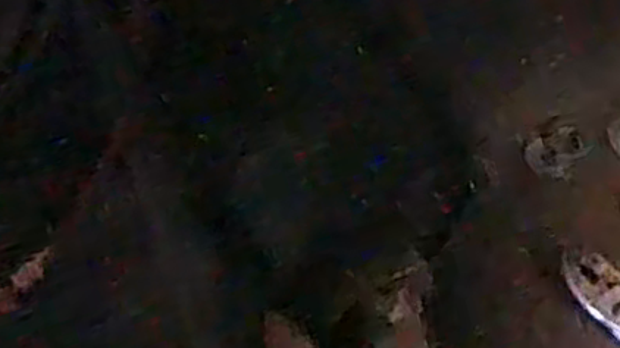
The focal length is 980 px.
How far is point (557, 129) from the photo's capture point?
0.56 m

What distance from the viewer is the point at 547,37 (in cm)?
57.9

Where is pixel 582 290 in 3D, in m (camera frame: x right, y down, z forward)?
(0.145, 0.062, 0.512)

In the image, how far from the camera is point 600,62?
1.880 ft

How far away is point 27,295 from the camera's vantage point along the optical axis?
0.56 metres

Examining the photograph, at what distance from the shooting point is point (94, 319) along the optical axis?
582mm

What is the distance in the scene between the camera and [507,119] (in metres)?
0.57

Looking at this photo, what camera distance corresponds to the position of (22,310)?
1.824ft

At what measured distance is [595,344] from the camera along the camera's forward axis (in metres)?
0.52

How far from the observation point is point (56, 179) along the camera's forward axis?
569 millimetres
